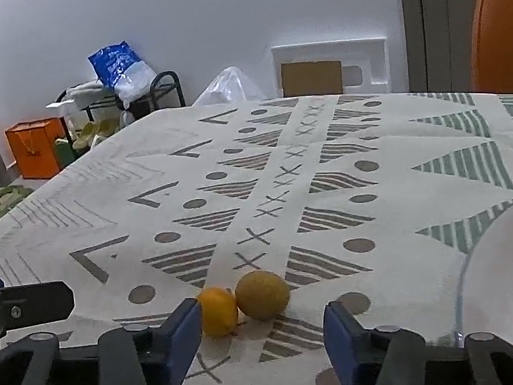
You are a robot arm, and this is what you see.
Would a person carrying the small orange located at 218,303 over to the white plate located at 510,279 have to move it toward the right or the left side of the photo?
right
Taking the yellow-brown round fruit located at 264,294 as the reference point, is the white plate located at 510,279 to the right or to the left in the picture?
right
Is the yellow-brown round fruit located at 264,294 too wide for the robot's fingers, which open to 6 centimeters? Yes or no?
no
